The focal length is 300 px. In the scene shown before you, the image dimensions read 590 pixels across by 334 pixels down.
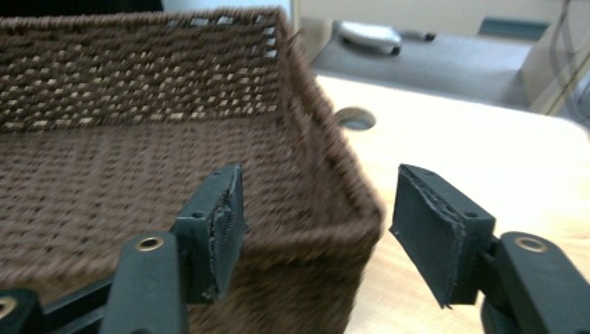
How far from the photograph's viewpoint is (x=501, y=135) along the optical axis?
0.34m

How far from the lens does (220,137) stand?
32.0 centimetres

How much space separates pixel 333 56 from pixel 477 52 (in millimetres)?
861

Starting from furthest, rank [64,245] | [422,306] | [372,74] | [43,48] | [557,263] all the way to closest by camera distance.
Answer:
[372,74], [43,48], [64,245], [422,306], [557,263]

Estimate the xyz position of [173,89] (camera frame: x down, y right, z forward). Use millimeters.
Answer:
(-84, -129, 324)

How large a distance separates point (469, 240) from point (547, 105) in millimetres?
1562

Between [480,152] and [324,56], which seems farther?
[324,56]

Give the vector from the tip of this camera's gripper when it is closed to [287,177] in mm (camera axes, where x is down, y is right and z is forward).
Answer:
(0, -15, 162)

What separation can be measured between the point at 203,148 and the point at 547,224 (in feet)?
1.04

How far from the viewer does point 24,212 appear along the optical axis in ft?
0.82

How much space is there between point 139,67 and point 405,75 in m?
1.53

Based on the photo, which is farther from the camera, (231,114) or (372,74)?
(372,74)

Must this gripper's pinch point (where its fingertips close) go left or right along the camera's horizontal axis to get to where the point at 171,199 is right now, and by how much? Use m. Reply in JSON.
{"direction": "left", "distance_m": 0.114}

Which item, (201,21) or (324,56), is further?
(324,56)

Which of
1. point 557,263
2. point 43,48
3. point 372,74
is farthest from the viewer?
point 372,74

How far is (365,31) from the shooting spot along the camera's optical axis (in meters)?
1.80

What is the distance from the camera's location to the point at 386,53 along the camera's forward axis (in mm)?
1786

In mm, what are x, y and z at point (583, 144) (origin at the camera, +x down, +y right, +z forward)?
(-26, 317, 328)

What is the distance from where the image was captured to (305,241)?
0.322 ft

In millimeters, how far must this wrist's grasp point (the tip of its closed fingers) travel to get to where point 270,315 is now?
76

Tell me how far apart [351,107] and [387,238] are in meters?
0.19

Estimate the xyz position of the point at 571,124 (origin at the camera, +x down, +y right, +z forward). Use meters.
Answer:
(-0.051, 0.329, 0.355)

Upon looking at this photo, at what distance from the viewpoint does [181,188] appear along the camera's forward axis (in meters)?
0.27

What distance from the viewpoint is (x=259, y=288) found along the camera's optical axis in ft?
0.40

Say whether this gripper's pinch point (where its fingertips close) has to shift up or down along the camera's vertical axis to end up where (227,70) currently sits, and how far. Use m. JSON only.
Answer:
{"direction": "up", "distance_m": 0.112}

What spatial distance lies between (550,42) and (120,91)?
4.691ft

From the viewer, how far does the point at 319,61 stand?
1.73 meters
